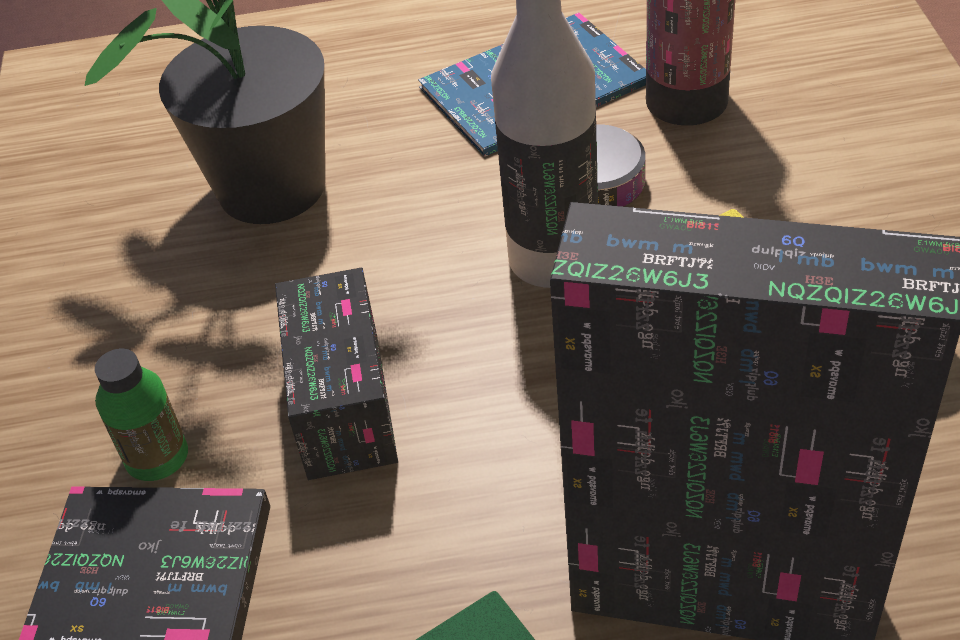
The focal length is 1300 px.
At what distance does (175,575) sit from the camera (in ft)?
2.890

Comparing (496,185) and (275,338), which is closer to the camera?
(275,338)

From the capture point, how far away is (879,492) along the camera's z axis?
27.37 inches

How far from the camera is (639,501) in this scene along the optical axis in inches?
29.55

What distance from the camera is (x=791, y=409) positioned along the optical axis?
0.661 meters

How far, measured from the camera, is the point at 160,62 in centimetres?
132.3

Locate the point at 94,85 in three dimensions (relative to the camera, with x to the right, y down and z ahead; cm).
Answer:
(-38.6, -23.5, 130.6)

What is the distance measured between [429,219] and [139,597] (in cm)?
41.9

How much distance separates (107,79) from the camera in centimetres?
131.1

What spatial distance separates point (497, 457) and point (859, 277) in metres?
0.395

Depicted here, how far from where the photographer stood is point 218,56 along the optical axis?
41.70 inches

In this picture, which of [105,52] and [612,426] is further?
[105,52]

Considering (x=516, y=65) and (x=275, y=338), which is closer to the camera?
(x=516, y=65)

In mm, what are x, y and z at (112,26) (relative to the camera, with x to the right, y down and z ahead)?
(-706, -564, 2501)

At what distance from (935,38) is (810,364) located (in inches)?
28.65

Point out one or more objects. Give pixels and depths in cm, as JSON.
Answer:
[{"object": "box", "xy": [334, 374], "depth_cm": 91.8}]

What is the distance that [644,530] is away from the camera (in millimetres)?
771

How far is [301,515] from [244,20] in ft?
2.085
